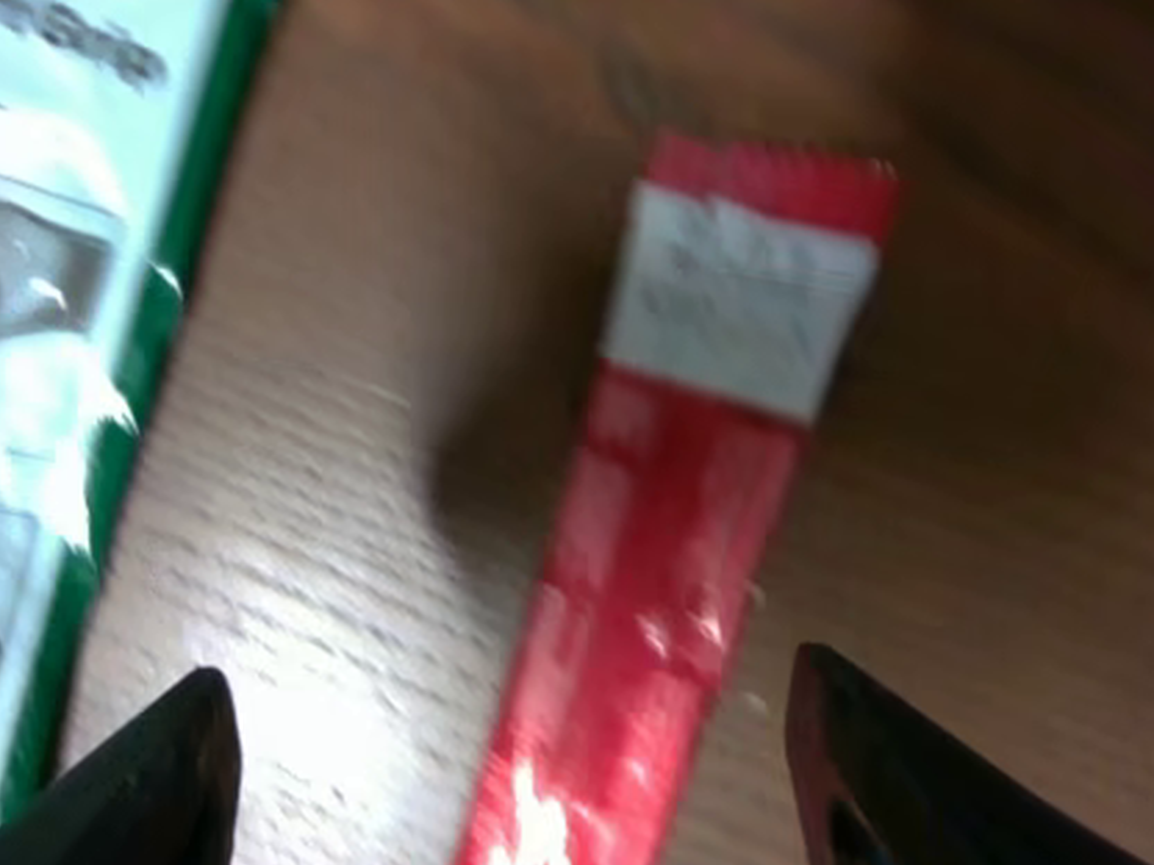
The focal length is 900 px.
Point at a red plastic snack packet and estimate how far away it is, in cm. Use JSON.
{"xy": [761, 220], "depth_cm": 12.2}
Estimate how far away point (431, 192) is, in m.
0.132
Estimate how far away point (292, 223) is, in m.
0.135
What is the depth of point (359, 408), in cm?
13.7
